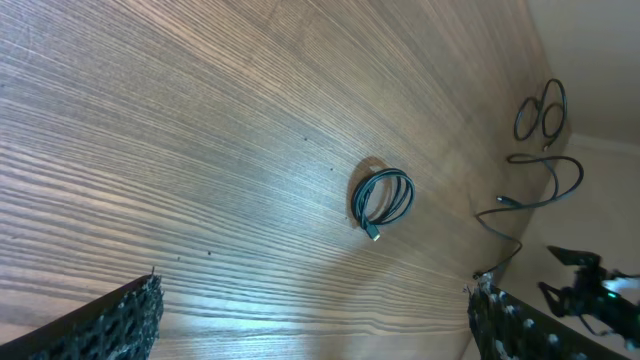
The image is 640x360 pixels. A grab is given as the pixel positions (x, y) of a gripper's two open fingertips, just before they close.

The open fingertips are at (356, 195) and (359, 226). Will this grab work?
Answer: No

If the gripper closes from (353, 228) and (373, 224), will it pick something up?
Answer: No

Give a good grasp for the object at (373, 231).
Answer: [[357, 239], [369, 213]]

